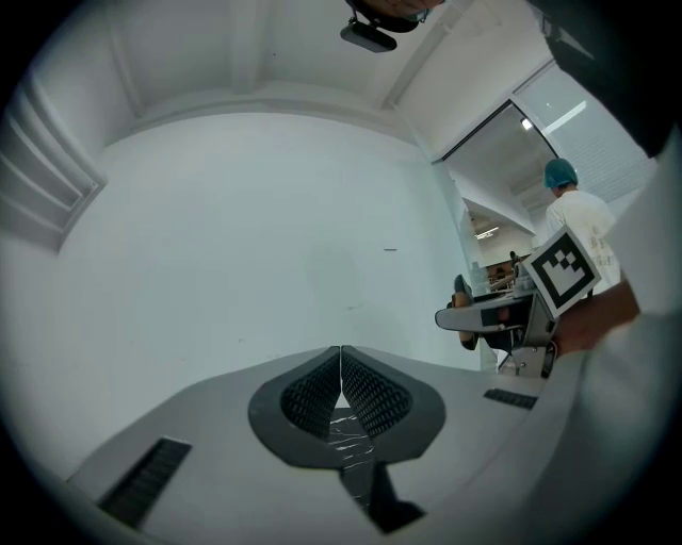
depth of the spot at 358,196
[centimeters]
86.7 centimetres
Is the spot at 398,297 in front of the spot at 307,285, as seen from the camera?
No
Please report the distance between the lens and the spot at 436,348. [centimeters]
82.9 centimetres
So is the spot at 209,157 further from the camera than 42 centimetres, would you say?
Yes
